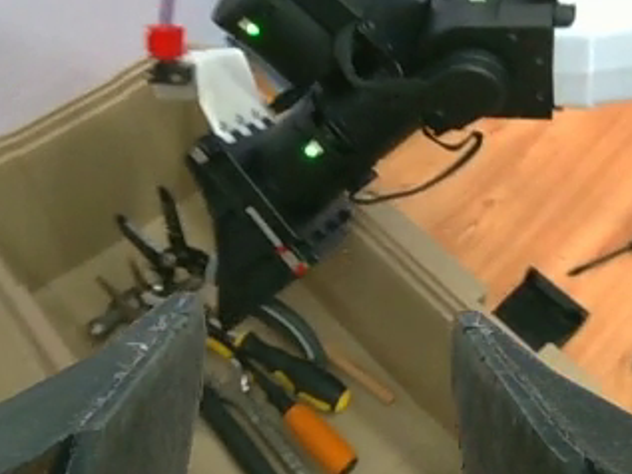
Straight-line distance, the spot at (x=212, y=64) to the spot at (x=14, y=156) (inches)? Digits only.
8.0
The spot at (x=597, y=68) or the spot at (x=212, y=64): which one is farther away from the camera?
spot at (x=212, y=64)
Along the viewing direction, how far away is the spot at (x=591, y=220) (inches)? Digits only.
28.8
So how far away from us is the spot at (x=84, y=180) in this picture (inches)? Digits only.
25.2
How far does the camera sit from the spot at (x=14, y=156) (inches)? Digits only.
22.8
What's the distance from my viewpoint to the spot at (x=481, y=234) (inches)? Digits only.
28.6
